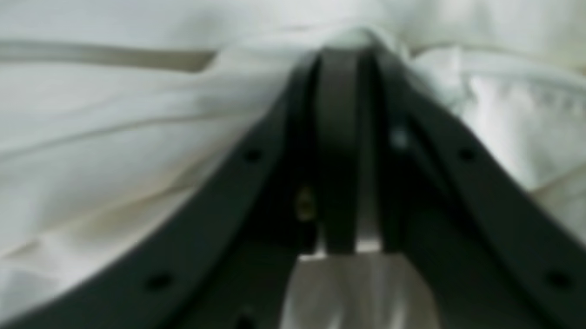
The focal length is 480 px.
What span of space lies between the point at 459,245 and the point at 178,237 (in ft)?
0.138

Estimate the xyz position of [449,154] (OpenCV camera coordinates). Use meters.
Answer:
(0.028, -0.002, 0.081)

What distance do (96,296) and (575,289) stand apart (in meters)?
0.057

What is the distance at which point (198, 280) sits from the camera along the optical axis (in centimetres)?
6.4

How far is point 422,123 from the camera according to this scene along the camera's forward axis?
0.089 meters

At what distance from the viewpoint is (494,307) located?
6.5 centimetres

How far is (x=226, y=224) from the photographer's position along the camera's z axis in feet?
0.238

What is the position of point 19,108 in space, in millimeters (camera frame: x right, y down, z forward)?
(-68, -15, 130)

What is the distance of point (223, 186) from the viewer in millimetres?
81

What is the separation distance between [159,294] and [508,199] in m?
0.050

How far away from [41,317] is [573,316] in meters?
0.060

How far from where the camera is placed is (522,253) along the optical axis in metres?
0.061

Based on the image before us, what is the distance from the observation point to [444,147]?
3.28 inches

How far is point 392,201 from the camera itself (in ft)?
0.326

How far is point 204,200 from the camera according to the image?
3.07 inches

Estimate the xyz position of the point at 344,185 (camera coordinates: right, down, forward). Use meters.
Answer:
(0.011, 0.004, 0.098)
